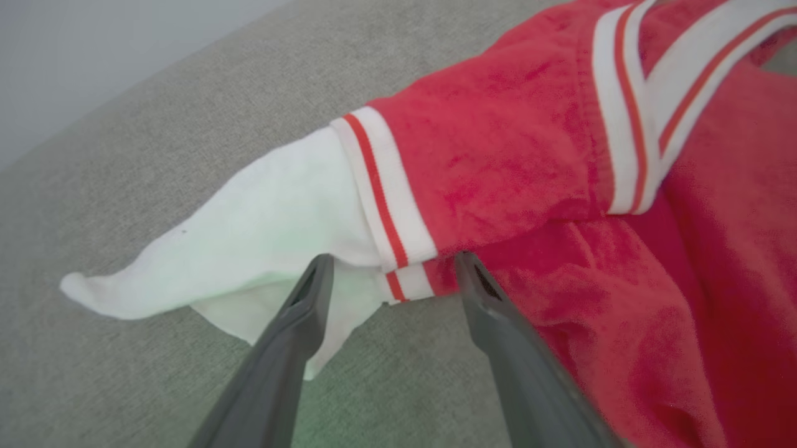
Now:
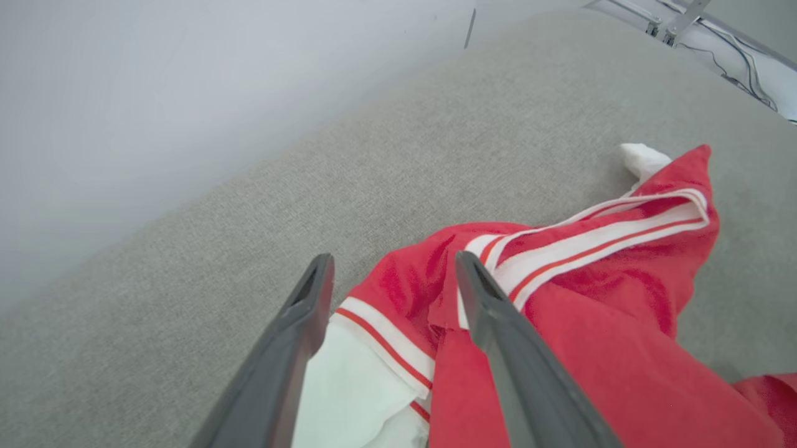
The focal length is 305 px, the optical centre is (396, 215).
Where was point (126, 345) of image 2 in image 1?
[123, 128]
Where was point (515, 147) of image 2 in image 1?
out of view
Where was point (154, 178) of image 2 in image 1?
[180, 48]
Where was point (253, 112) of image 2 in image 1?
out of view
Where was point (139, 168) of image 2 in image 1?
[164, 33]
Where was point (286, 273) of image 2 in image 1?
[273, 59]
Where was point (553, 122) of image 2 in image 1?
out of view
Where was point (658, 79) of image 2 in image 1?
out of view
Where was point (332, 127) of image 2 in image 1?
out of view
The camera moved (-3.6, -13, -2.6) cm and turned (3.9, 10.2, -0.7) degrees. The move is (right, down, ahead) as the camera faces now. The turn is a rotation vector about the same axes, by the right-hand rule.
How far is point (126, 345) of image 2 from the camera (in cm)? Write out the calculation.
Same point in image 1: (123, 128)
Lens distortion: too large to triangulate
Depth ≈ 18.5 cm
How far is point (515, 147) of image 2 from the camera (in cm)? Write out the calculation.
Same point in image 1: out of view, so can't triangulate
Depth ≈ 27.6 cm
